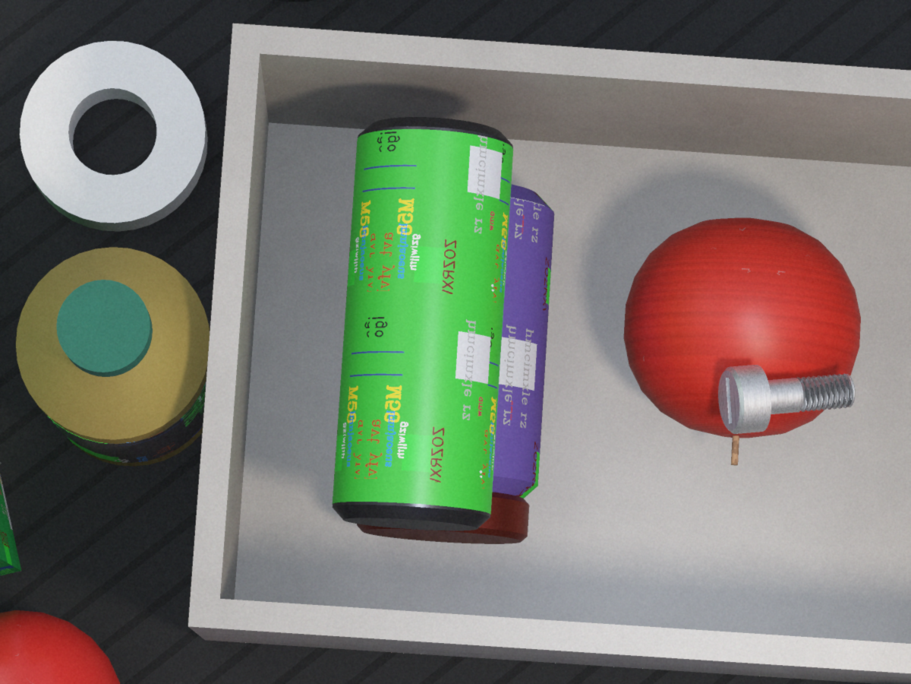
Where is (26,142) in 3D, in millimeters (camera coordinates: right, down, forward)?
(-155, -72, 1166)

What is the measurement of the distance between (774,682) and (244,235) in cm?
26.6

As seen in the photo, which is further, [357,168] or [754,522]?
[754,522]

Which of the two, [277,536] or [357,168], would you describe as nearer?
[357,168]

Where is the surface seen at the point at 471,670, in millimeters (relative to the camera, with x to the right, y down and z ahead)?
(6, 119, 1165)

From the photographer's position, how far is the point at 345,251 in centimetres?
118.0

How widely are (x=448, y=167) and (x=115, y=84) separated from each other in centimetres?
16.3

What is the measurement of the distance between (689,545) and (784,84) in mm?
188

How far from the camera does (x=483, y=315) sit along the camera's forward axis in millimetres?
1069

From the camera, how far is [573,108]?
1125 millimetres

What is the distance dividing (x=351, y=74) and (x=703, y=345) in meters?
0.15

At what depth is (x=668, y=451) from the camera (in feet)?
3.85

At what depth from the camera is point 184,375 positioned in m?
1.07

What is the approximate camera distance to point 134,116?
118.7 cm

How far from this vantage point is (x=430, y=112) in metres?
1.15

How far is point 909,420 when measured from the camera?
117.9cm
